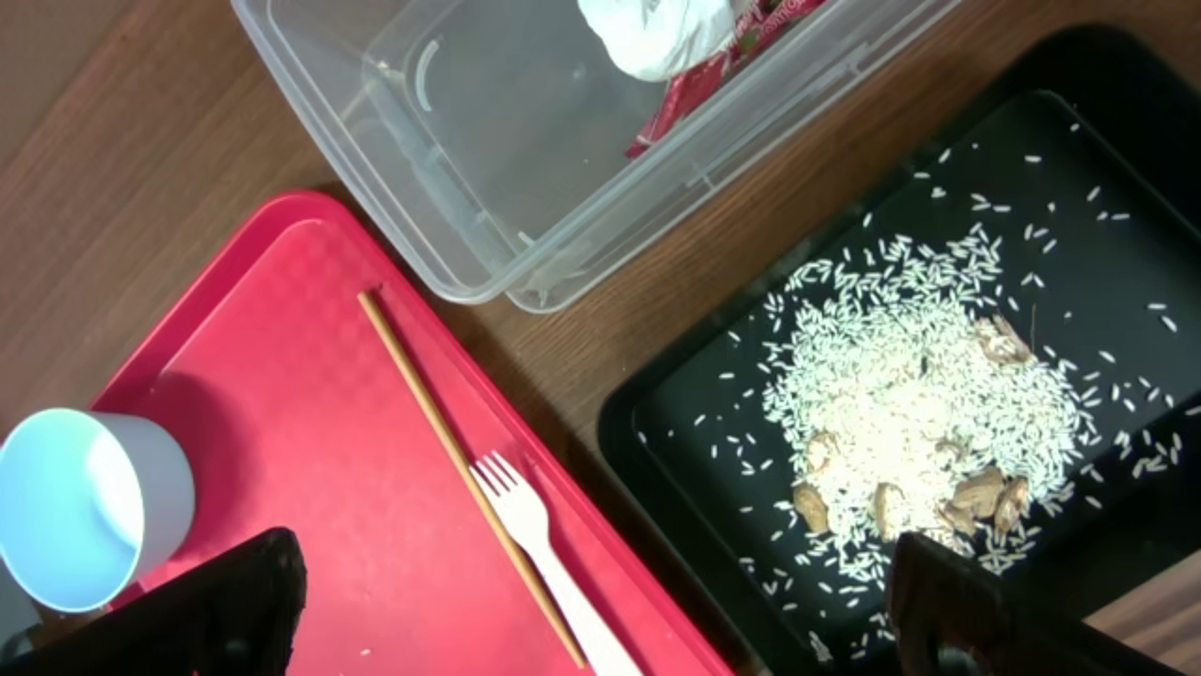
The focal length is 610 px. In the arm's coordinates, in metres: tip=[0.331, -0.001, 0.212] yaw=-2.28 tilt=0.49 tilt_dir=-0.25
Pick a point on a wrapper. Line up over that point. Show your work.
Wrapper: at (695, 40)
Where the gripper would land: (696, 408)
Offset right in the image ~ 0.001 m
Offset up in the image ~ 0.174 m
Image right, in the arm's axes = (cos(yaw), sin(yaw)) = (cos(-2.28), sin(-2.28)) = (-0.651, -0.759)
Image up, in the arm's axes = (-sin(yaw), cos(yaw)) = (0.759, -0.651)
Move = offset right * image right + offset up * image up = 0.001 * (-0.651, -0.759) + 0.174 * (0.759, -0.651) = (0.131, -0.114) m
Target = tip + move = (0.331, -0.001) + (0.131, -0.114) = (0.462, -0.115) m
Distance to move = sqrt(0.131**2 + (-0.114)**2) = 0.174 m
Lined up already (within 0.02 m)? 0.174 >= 0.02, so no
